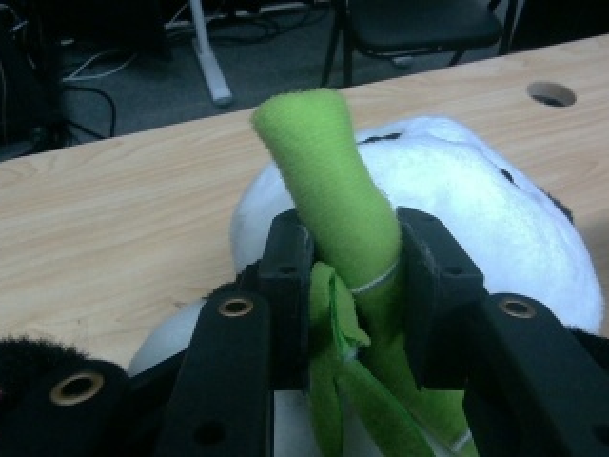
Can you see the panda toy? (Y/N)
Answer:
Y
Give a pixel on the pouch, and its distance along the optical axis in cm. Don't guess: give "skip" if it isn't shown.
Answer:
skip
